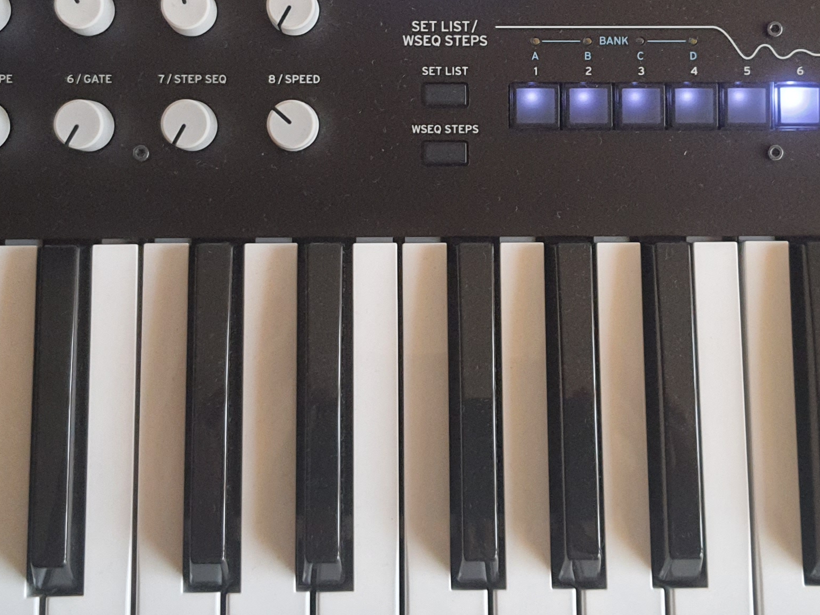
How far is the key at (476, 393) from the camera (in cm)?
42.8
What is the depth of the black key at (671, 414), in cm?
43.0
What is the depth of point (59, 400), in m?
0.418
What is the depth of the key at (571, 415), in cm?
42.9
